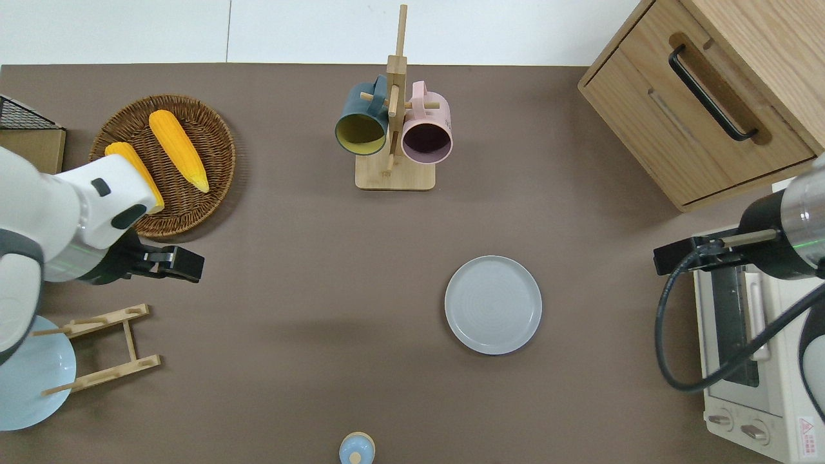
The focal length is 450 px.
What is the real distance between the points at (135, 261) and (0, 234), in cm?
17.1
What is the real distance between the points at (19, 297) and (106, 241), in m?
0.102
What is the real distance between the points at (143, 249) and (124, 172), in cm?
10.0
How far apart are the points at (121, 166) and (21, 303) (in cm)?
15.3
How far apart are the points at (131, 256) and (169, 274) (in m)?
0.066
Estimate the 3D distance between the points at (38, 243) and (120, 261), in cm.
10.7
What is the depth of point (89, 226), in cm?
39.0
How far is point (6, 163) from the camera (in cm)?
31.7
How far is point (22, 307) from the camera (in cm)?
31.9
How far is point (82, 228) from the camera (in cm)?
38.5
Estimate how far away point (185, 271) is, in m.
0.508
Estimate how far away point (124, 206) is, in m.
0.406
